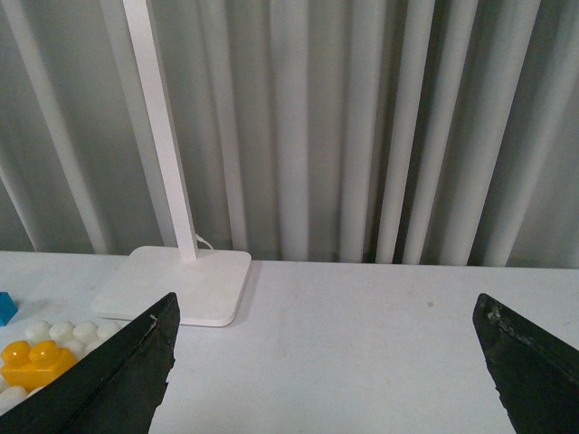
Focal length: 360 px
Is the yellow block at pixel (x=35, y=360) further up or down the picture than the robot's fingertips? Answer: Down.
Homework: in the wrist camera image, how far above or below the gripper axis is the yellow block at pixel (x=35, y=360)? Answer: 250 mm down.
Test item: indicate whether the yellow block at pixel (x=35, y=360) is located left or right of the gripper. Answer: Left.
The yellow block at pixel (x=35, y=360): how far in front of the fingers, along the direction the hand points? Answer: Approximately 179 mm.
